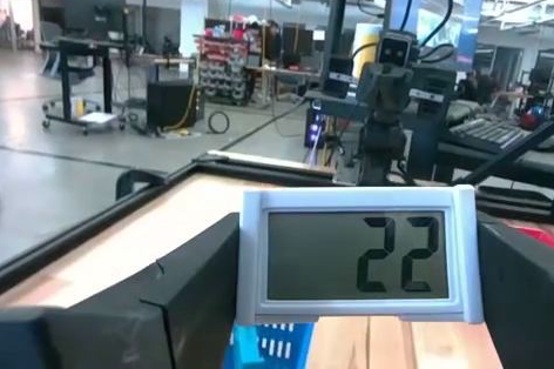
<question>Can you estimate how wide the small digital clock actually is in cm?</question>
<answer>3.1</answer>
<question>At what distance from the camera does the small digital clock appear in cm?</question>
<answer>9.5</answer>
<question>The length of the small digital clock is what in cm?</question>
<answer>5.8</answer>
